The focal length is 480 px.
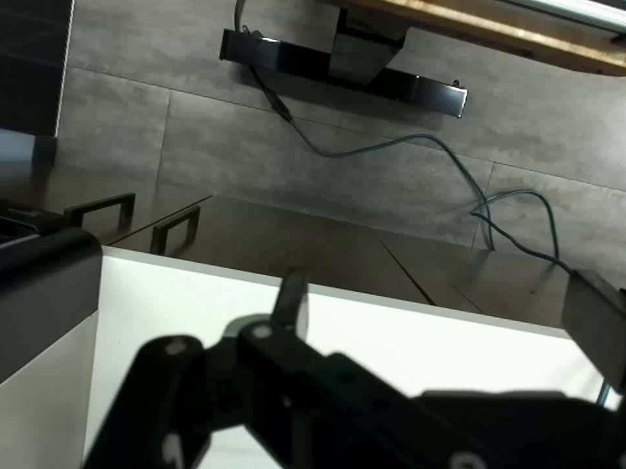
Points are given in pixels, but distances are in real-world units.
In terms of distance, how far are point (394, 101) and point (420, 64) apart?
118mm

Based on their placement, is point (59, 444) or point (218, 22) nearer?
point (59, 444)

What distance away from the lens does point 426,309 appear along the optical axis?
0.52m

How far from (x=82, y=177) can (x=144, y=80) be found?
38.5 cm

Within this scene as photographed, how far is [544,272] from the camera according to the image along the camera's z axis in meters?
1.04

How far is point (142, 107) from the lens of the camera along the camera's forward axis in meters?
1.25

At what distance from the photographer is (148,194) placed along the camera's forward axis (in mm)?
914

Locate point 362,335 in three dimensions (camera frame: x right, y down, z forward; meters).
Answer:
(0.054, 0.109, 0.509)

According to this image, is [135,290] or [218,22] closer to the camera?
[135,290]

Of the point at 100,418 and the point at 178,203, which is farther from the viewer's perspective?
the point at 178,203

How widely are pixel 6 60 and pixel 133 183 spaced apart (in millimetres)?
432

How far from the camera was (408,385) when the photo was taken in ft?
1.71

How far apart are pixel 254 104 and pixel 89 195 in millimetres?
574

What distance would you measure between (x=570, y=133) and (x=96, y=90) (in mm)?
1255

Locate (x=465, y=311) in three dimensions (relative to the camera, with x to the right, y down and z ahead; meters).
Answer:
(0.176, 0.090, 0.542)

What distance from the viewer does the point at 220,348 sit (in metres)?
0.12

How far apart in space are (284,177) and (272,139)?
10.3cm

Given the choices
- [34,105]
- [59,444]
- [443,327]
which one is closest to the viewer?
[59,444]

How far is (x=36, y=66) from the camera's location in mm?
1192

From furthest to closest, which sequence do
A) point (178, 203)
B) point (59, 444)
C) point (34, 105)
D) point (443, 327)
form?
point (34, 105)
point (178, 203)
point (443, 327)
point (59, 444)

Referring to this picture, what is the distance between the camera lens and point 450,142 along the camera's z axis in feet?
4.17

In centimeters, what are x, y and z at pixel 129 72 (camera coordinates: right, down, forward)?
(-45.9, -40.8, 123.9)

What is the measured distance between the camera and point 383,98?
4.078ft
